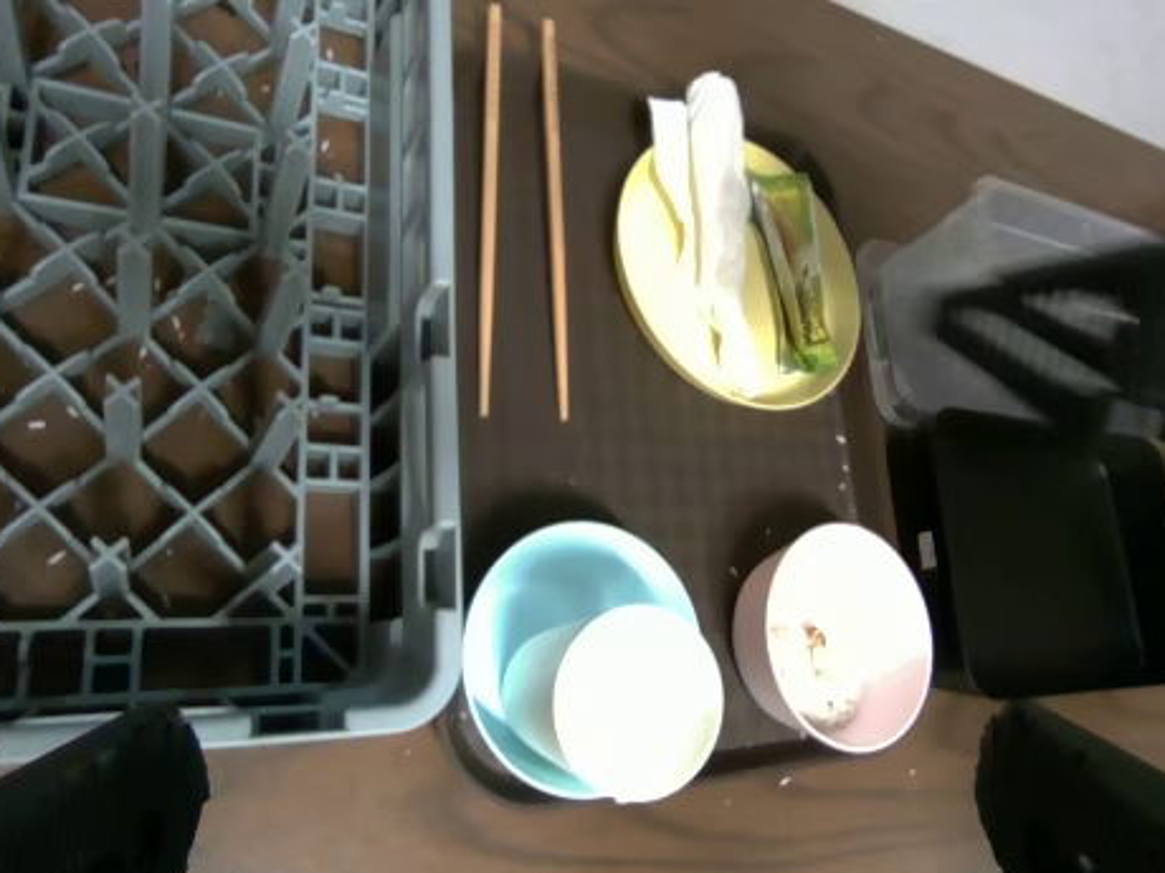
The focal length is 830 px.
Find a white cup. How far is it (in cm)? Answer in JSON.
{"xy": [614, 687], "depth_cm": 32.2}
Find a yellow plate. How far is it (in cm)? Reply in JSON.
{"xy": [649, 231], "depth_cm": 49.5}
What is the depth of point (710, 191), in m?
0.495
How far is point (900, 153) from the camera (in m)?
0.643
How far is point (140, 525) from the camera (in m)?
0.330
